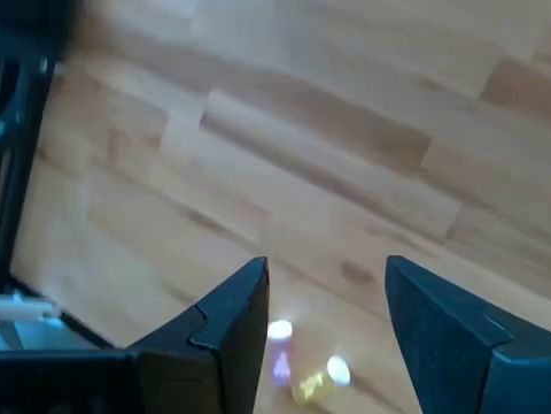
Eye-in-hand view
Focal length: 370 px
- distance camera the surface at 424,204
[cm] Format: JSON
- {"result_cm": 34.0}
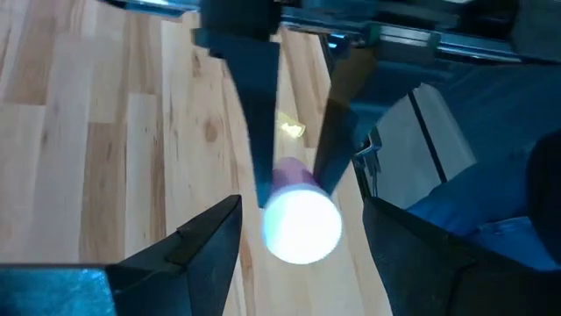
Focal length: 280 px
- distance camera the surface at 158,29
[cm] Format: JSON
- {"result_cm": 44.1}
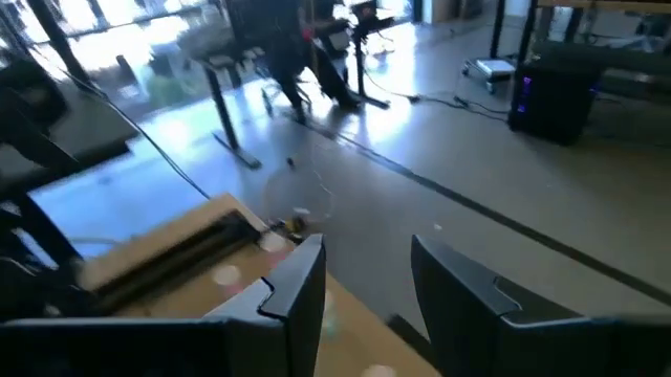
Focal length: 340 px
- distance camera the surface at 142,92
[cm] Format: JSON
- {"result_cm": 337.2}
